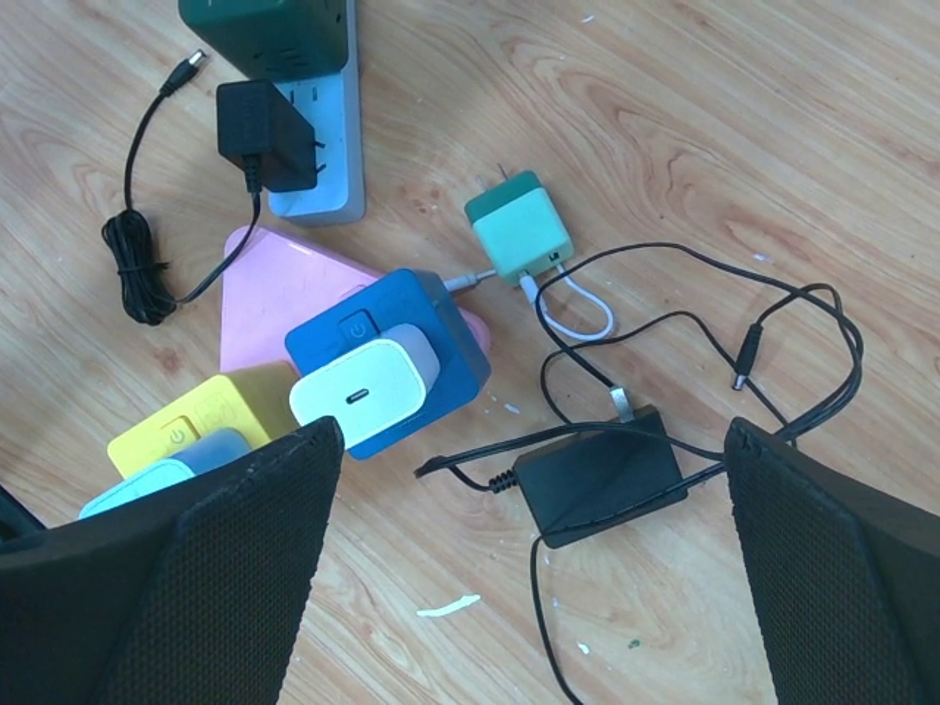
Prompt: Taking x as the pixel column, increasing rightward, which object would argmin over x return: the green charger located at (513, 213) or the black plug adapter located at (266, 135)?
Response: the black plug adapter

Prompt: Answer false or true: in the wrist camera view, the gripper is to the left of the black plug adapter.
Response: false

